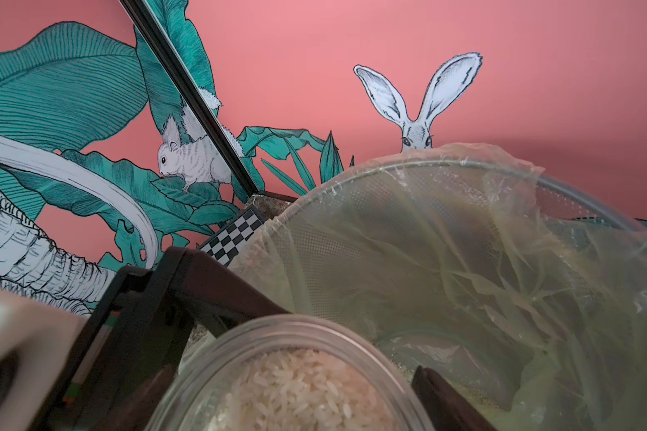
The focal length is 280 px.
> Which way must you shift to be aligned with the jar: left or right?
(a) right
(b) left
(b) left
